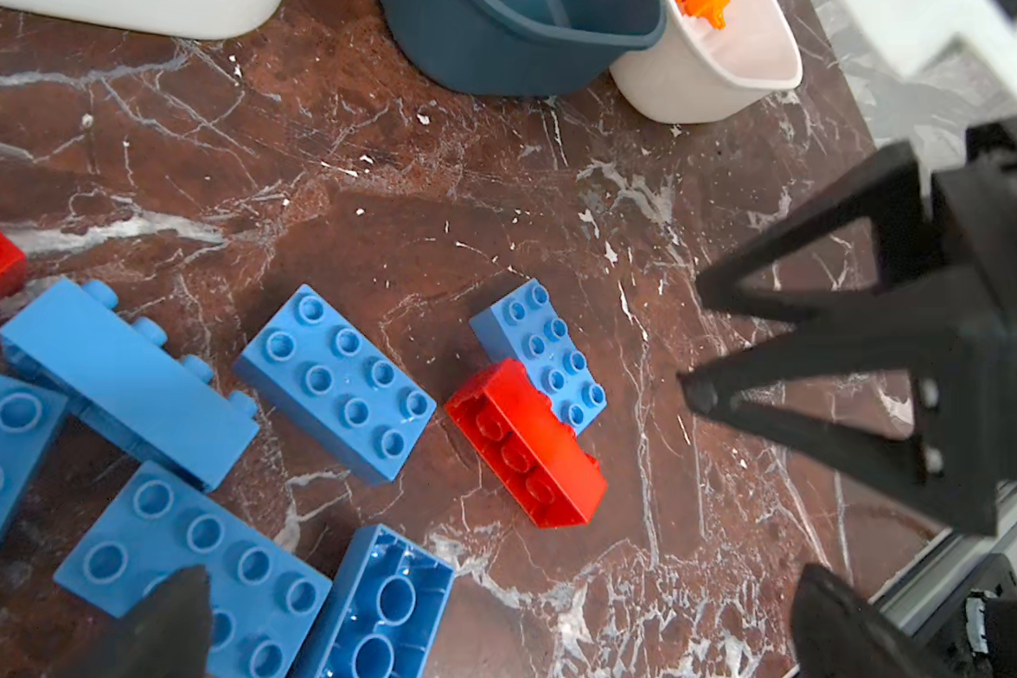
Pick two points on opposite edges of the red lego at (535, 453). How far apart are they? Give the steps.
Real size ~ 6.7 cm
Edge pixels: (476, 377), (588, 522)
Size in pixels = sqrt((588 - 476)**2 + (522 - 377)**2) = 183 px
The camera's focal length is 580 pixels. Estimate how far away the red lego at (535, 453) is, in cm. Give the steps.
Distance = focal length * real size / size in pixels = 580 * 6.7 / 183 = 21.2 cm
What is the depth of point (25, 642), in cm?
14.8
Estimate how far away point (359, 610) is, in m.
0.180
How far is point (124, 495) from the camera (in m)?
0.153
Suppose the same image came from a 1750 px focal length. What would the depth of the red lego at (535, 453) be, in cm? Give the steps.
Distance = focal length * real size / size in pixels = 1750 * 6.7 / 183 = 64.1 cm
